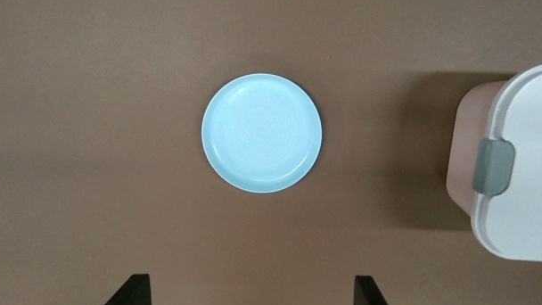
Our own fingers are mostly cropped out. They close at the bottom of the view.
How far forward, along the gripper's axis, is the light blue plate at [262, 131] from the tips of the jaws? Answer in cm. 39.0 centimeters
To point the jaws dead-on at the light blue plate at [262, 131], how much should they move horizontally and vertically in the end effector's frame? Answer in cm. left 0.8 centimeters / up 8.0 centimeters
